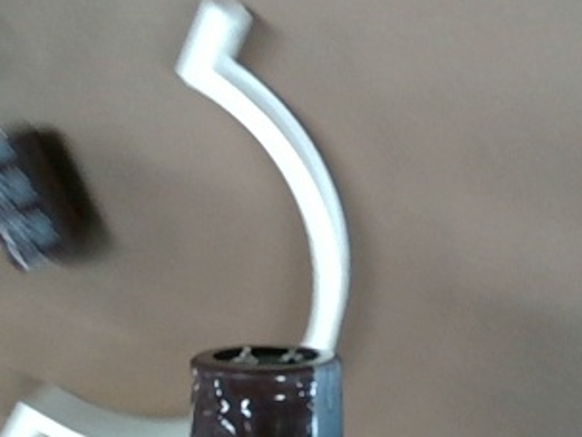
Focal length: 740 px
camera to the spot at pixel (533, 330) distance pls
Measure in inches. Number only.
10.5

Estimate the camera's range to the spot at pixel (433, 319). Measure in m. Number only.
0.273

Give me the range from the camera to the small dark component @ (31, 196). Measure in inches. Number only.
10.4

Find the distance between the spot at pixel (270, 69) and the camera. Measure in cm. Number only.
25.9

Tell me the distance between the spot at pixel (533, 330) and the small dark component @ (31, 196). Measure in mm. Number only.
186

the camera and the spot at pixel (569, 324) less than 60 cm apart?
Yep.

